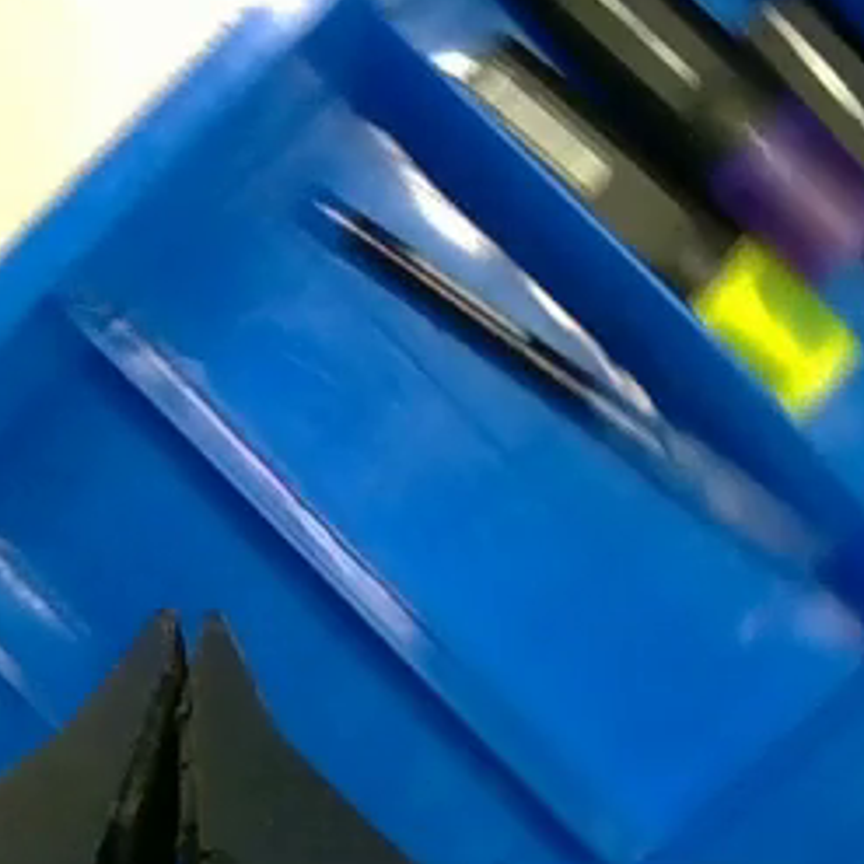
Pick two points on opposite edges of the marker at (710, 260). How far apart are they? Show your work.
Real span ≈ 10.5 cm
Edge pixels: (496, 47), (835, 385)
Apparent span = sqrt((835 - 496)^2 + (385 - 47)^2) = 479 px
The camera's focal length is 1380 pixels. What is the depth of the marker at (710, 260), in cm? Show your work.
Depth = focal length * real span / apparent span = 1380 * 10.5 / 479 = 30.3 cm
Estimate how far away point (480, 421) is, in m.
0.320
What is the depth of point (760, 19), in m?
0.296
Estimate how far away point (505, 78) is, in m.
0.300
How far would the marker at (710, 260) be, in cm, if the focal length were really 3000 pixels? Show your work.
Depth = focal length * real span / apparent span = 3000 * 10.5 / 479 = 65.8 cm
